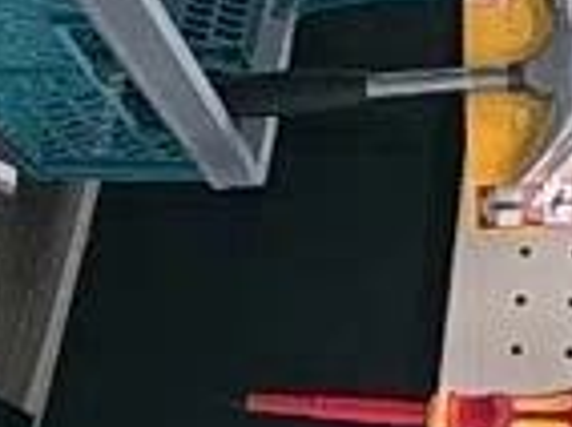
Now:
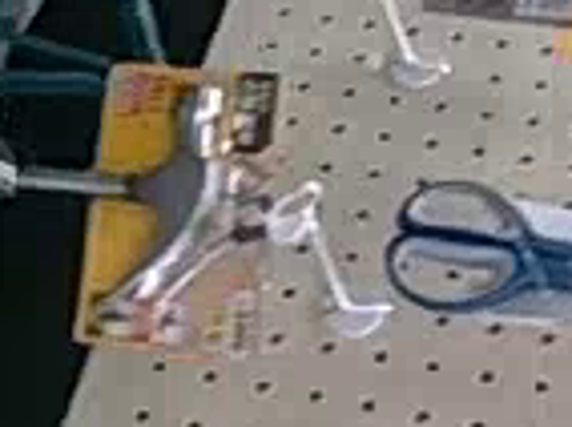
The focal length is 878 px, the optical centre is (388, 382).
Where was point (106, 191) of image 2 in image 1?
[484, 84]
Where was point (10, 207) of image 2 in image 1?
[329, 124]
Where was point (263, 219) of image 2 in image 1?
out of view
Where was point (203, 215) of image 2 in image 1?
out of view
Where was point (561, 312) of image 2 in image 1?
out of view
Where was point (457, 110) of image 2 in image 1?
out of view
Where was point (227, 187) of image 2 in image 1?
out of view
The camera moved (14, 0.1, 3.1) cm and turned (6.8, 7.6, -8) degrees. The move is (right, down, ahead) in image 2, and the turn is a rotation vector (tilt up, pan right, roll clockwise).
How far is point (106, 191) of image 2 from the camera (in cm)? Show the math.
In image 1: (484, 84)
Lens distortion: small
Corrected for the turn = (484, 84) rotated by (-6.8, -7.6, 8) degrees = (398, 205)
Shift in x = 398 - 106 = 292 px
Pixels from centre = 398 - 388 = 10 px
Depth = (focal length × move right - pixels from centre × move ahead) / shift = (878 × 14 - 10 × 3.1) / 292 = (12292 - 31) / 292 = 12261 / 292 = 42.0 cm
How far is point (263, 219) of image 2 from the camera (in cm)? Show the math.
In image 1: out of view, so can't triangulate
Depth ≈ 41.4 cm
